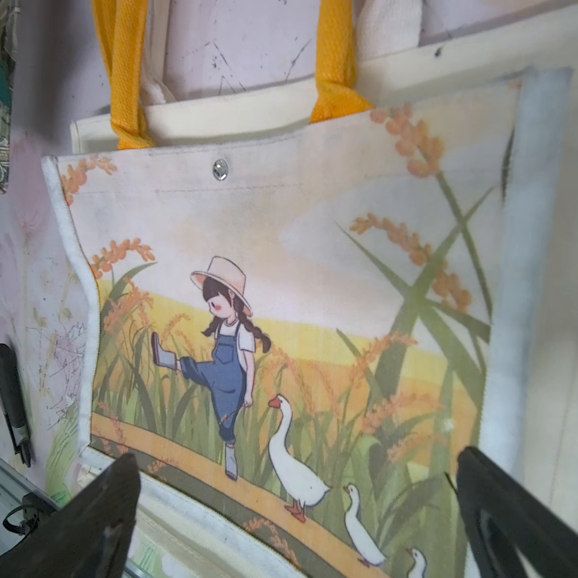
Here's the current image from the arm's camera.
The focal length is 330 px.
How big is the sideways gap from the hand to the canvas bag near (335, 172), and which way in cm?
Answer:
right by 1.8
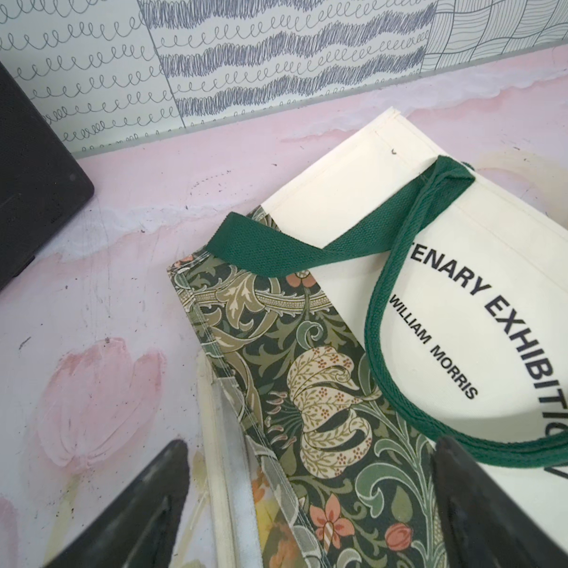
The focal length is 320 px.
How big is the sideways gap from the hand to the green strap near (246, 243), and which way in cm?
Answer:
left by 6.0
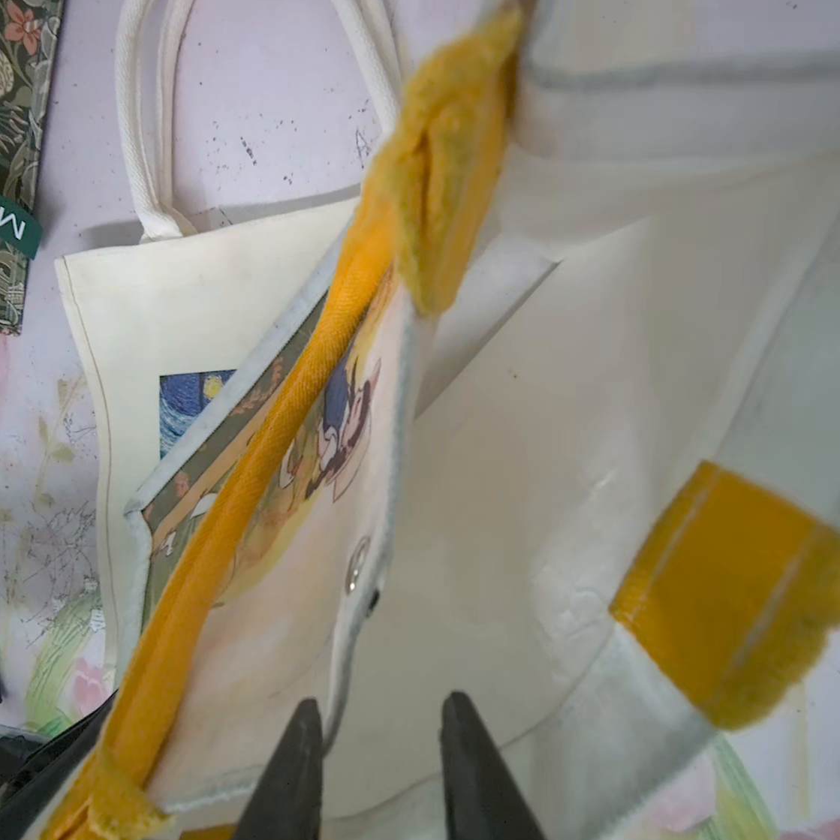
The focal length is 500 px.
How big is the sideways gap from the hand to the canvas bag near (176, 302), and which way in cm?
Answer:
left by 14.3
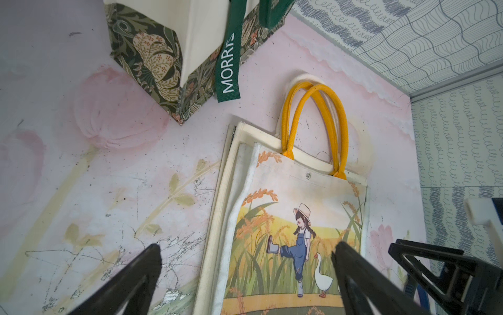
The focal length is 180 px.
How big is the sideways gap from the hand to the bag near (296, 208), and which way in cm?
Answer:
right by 8.8
